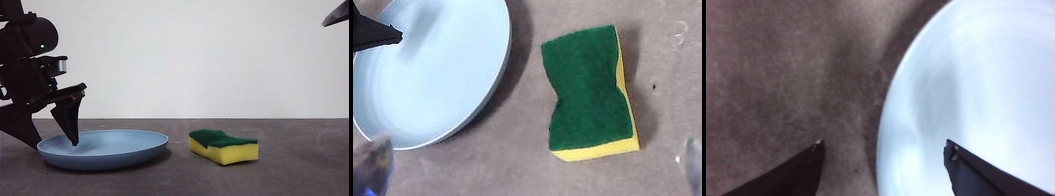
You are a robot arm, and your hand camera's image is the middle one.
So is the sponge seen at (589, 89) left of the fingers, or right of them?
right

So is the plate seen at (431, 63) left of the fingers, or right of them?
left

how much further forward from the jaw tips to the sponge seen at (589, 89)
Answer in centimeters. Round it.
20 cm

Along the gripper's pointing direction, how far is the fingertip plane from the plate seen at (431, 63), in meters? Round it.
0.33 m

